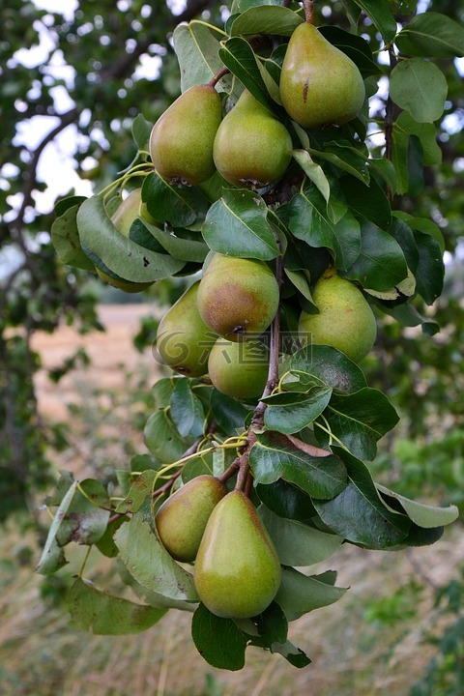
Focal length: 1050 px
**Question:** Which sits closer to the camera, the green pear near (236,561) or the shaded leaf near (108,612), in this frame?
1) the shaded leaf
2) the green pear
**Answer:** 2

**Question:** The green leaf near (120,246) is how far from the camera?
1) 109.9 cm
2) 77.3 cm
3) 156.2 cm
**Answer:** 2

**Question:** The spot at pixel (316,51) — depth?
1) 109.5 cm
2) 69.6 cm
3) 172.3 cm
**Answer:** 2

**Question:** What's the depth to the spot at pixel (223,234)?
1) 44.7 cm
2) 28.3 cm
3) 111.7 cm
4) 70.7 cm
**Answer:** 4

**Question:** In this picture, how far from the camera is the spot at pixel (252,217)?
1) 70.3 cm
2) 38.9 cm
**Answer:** 1

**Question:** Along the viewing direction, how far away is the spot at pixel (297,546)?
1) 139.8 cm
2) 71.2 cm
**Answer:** 2

